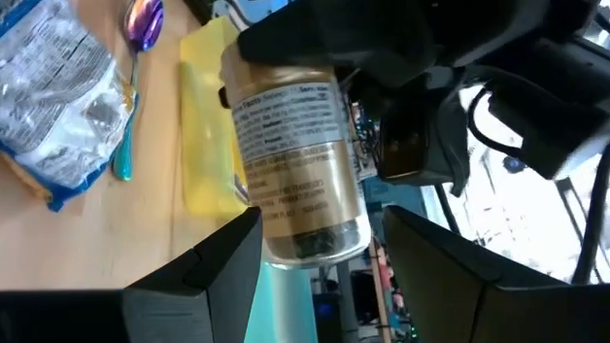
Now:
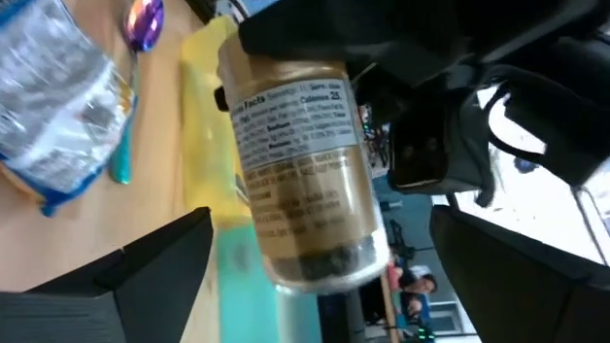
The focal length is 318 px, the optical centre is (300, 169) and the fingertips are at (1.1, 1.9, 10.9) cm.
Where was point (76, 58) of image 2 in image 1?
[81, 57]
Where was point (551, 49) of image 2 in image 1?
[533, 50]
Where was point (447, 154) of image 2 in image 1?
[426, 148]
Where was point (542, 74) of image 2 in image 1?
[519, 74]
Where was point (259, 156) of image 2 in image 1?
[256, 150]
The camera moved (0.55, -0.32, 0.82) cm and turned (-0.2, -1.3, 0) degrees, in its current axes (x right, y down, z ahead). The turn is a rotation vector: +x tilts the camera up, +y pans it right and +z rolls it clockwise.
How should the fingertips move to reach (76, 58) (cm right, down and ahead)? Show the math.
Match in image 1: (81, 57)
Lens distortion: small, but there's too little parallax to triangulate reliably
Depth ≈ 21.3 cm
Right of the camera ≈ -15.2 cm
Down from the camera ≈ -7.5 cm
From the fingertips = (right, down, depth) - fingertips = (-15.2, -7.5, 21.3) - (1.1, 1.9, 10.9) = (-16.3, -9.4, 10.4) cm
Between the fingers? no
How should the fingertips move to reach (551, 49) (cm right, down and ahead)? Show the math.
Match in image 1: (533, 50)
Lens distortion: small
Corrected for the turn = (533, 50) rotated by (0.2, 1.3, 0) degrees = (545, 47)
Parallax in x = 545 - 551 = -6 px, too small to triangulate
Depth ≈ 17.3 cm
Right of the camera ≈ 13.9 cm
Down from the camera ≈ -6.7 cm
From the fingertips = (right, down, depth) - fingertips = (13.9, -6.7, 17.3) - (1.1, 1.9, 10.9) = (12.8, -8.6, 6.4) cm
Between the fingers? no
